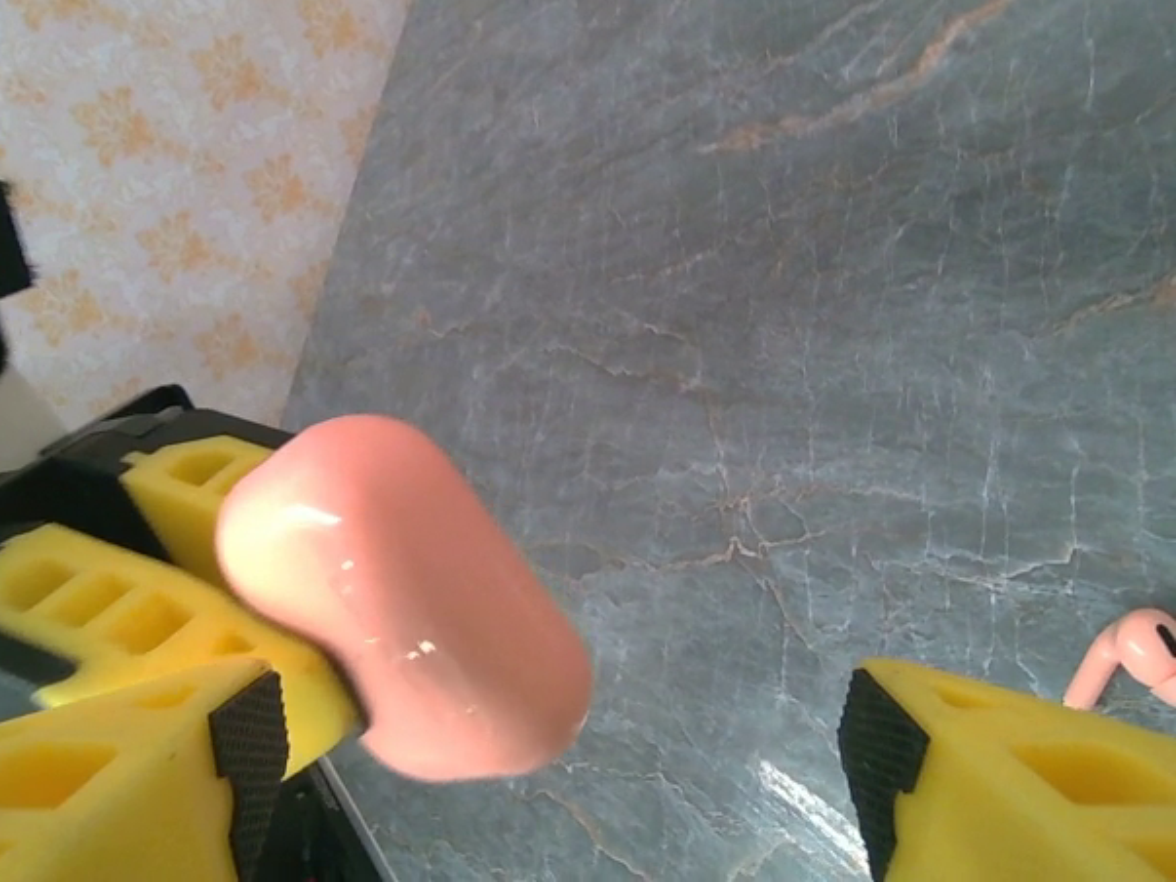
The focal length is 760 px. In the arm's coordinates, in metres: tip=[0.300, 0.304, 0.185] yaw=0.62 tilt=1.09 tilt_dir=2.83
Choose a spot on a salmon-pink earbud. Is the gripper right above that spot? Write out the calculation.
Salmon-pink earbud: at (1139, 646)
Going straight down, the gripper lands at: (1041, 679)
Gap right in the image ≈ 0.026 m
Gap up in the image ≈ 0.007 m
Image right, in the arm's axes = (cos(yaw), sin(yaw)) = (cos(0.62), sin(0.62)) = (0.814, 0.581)
Image up, in the arm's axes = (-sin(yaw), cos(yaw)) = (-0.581, 0.814)
Move = gap right × image right + gap up × image up = 0.026 × (0.814, 0.581) + 0.007 × (-0.581, 0.814) = (0.017, 0.021) m
Target = tip + move = (0.300, 0.304) + (0.017, 0.021) = (0.317, 0.325) m
Distance to move = √(0.017² + 0.021²) = 0.027 m
Lined up (within 0.02 m)? 0.027 ≥ 0.02, so no
